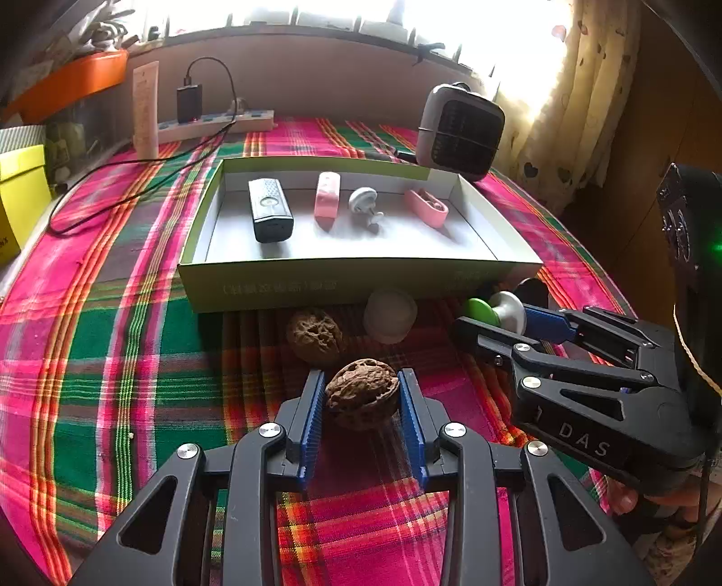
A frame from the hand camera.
Q: 220 millimetres: is the spot at pixel (589, 272) farther than that from the camera? Reply YES or NO.
A: YES.
Q: 80 millimetres: is the spot at pixel (303, 288) farther than that from the camera? Reply YES or NO.
A: YES.
Q: 100 millimetres: is the spot at pixel (519, 319) farther than that from the camera? Reply YES or NO.
A: YES.
Q: 100 millimetres: is the spot at pixel (418, 289) farther than that from the camera? Reply YES or NO.
A: YES.
